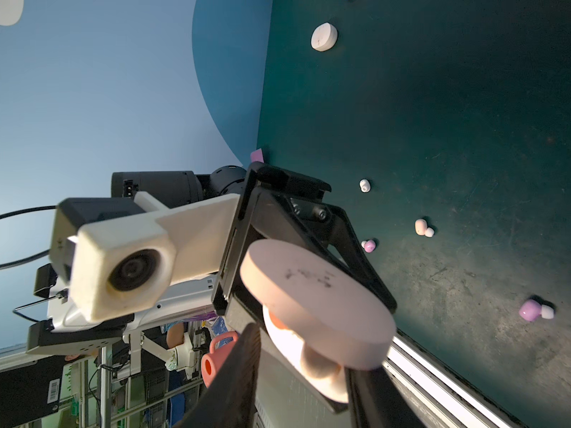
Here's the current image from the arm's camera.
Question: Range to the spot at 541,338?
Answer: 244 millimeters

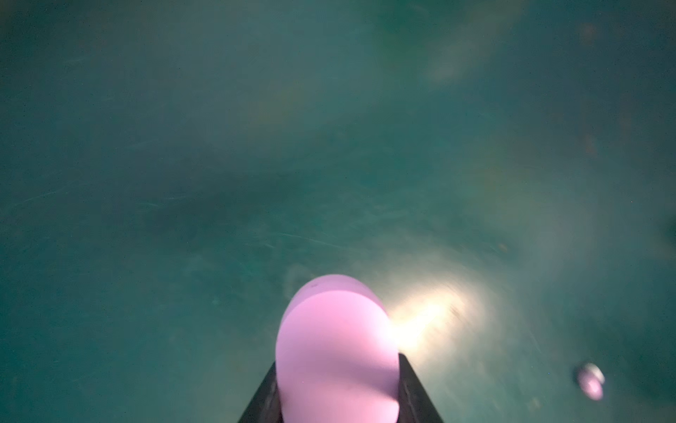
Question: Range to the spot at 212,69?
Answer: 200 millimeters

